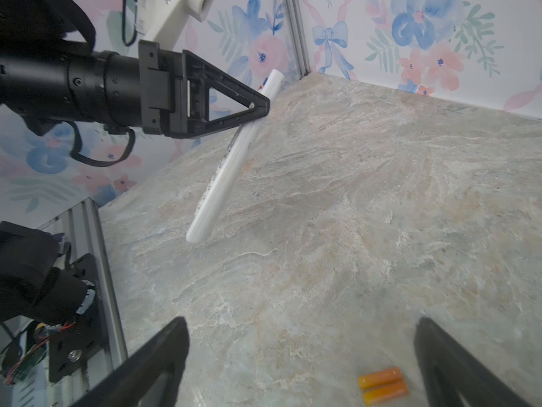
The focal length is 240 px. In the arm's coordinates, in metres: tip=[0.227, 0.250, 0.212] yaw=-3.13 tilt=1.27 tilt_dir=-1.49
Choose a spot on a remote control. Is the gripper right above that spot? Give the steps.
Remote control: pixel (223, 171)
Going straight down, the gripper lands at: (342, 403)
Gap right in the picture ≈ -0.084 m
Gap up in the picture ≈ 0.153 m
Picture right, in the arm's axes = (cos(yaw), sin(yaw)) = (cos(-3.13), sin(-3.13)) = (-1.000, -0.012)
Picture up, in the arm's axes = (-sin(yaw), cos(yaw)) = (0.012, -1.000)
Move = gap right × picture right + gap up × picture up = -0.084 × (-1.000, -0.012) + 0.153 × (0.012, -1.000) = (0.086, -0.152) m
Goal = tip + move = (0.227, 0.250) + (0.086, -0.152) = (0.313, 0.098) m
Distance to move = √(0.086² + (-0.152)²) = 0.175 m
Lined up (within 0.02 m)? 0.175 ≥ 0.02, so no
